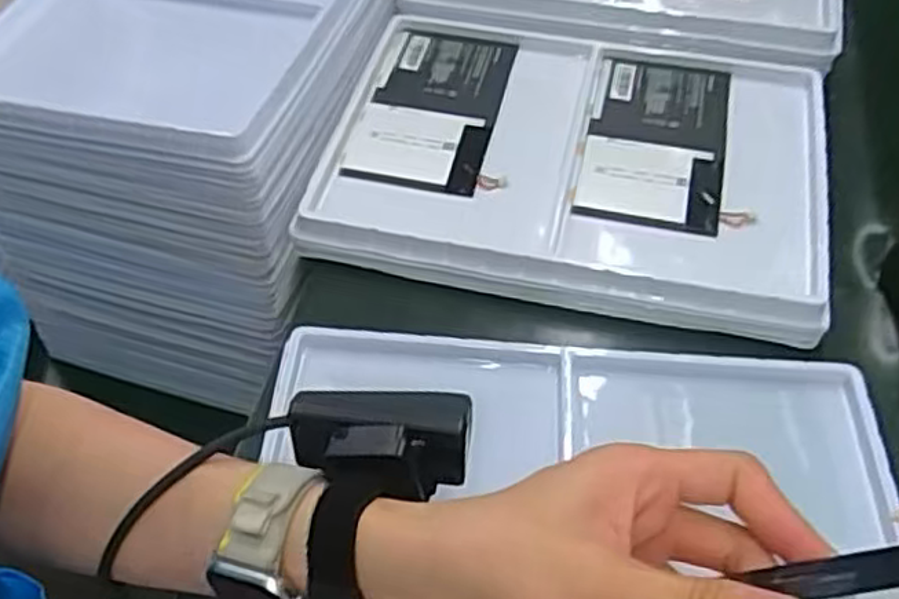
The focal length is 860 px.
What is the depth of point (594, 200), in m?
0.570
